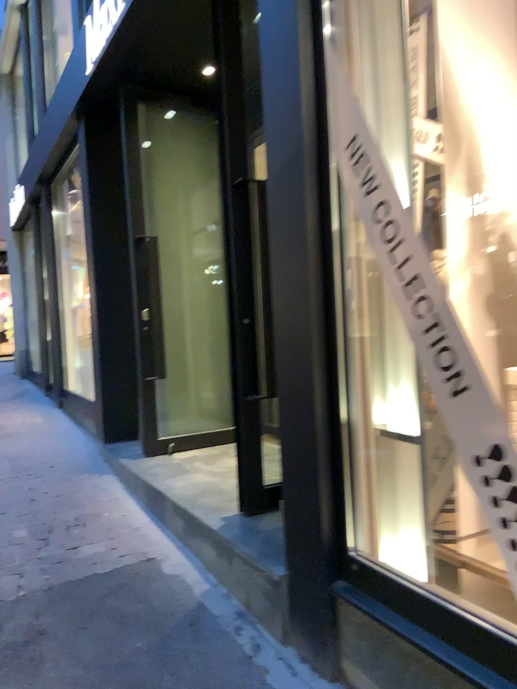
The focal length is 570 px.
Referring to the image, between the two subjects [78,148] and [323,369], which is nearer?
[323,369]

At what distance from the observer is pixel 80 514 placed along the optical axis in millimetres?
3291

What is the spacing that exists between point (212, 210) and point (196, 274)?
54cm

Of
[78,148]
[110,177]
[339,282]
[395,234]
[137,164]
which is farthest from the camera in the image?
[78,148]

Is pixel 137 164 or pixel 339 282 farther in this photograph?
pixel 137 164

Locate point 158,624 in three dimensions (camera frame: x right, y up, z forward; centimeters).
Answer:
(-37, -109, 217)

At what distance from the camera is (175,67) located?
374cm

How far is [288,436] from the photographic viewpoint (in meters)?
1.90

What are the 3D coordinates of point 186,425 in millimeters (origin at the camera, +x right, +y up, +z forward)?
(-543, -670, 4359)

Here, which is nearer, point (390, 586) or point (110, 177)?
point (390, 586)

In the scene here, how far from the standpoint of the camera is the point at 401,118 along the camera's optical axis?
9.96ft

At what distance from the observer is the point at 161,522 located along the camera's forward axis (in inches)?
121

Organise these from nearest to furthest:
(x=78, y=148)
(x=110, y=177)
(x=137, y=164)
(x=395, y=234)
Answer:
(x=395, y=234) → (x=137, y=164) → (x=110, y=177) → (x=78, y=148)

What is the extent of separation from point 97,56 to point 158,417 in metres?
2.48

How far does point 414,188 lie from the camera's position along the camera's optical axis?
238 centimetres

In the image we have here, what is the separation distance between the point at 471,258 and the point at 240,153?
109 cm

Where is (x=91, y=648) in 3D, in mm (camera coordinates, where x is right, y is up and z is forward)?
(-593, -1115, 2053)

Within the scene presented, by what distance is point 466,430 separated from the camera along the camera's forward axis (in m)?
1.37

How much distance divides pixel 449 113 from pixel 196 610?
7.54 feet

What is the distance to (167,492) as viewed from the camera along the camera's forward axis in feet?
10.1

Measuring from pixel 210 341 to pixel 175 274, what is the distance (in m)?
0.57

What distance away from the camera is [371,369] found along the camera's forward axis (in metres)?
1.81

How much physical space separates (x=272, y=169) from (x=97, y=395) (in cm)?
320
